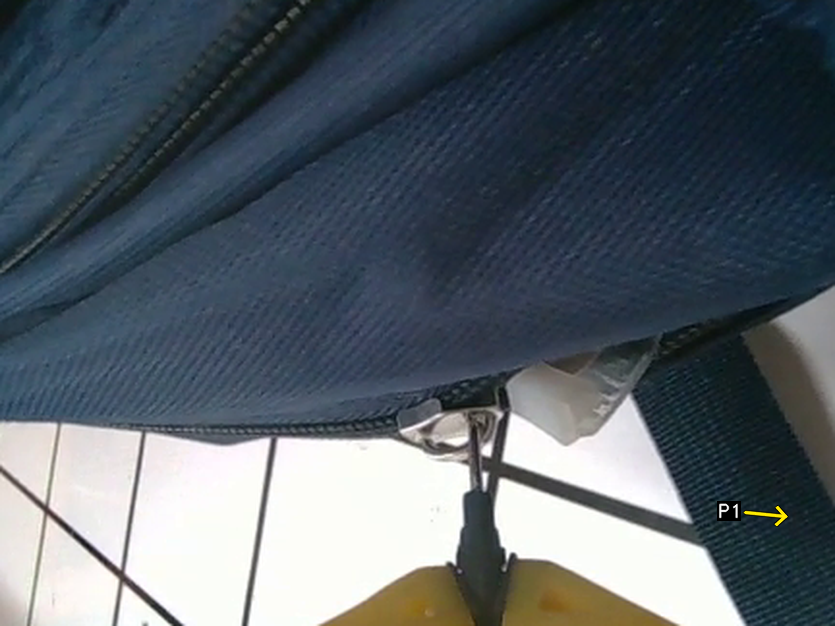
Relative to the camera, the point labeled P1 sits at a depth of 5 in.
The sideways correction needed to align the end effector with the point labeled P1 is 2 in right.
